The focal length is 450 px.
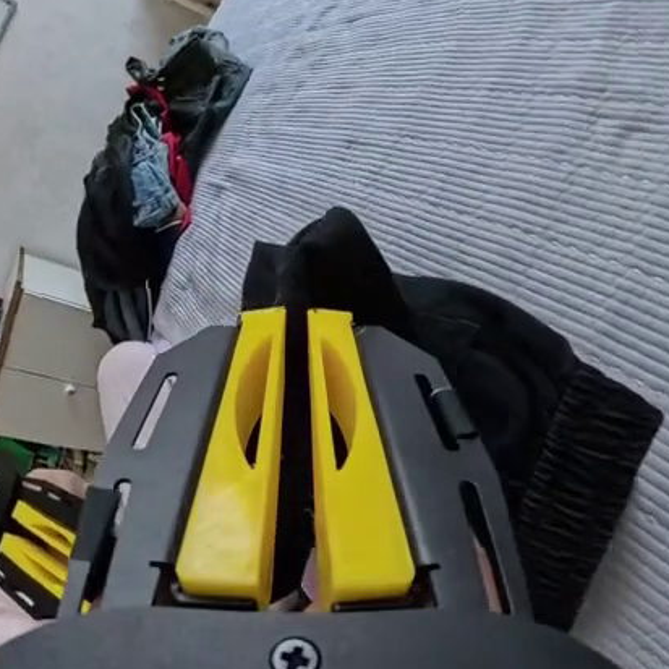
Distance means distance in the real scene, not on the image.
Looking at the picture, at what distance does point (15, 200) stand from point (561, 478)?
2129 millimetres

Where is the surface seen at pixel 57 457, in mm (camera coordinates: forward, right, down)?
(1793, -1255, 584)

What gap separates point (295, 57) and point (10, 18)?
5.096 feet

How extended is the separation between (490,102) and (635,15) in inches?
7.41

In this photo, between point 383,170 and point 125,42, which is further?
point 125,42

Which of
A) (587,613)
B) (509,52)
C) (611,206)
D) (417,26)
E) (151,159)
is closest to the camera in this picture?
(587,613)

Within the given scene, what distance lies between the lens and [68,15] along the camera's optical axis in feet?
4.641

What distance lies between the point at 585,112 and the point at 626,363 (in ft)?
0.776

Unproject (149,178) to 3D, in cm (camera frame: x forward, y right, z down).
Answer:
(88.7, -39.8, -33.4)

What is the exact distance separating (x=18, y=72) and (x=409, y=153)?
1.885 meters

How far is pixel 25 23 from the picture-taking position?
52.26 inches

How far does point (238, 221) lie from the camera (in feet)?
2.496

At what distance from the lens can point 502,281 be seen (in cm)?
38.8

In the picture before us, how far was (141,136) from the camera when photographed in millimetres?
951

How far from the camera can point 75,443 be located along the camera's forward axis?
1679 millimetres

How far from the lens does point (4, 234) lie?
1618mm

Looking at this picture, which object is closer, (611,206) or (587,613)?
(587,613)

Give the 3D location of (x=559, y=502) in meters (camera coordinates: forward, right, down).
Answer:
(0.269, 0.149, 0.112)

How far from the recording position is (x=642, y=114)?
1.038ft

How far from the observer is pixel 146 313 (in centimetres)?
94.4

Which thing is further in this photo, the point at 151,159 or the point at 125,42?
the point at 125,42

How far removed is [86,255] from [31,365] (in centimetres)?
85.2

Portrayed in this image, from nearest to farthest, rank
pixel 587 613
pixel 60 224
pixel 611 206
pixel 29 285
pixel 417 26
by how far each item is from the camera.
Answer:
pixel 587 613, pixel 611 206, pixel 417 26, pixel 29 285, pixel 60 224
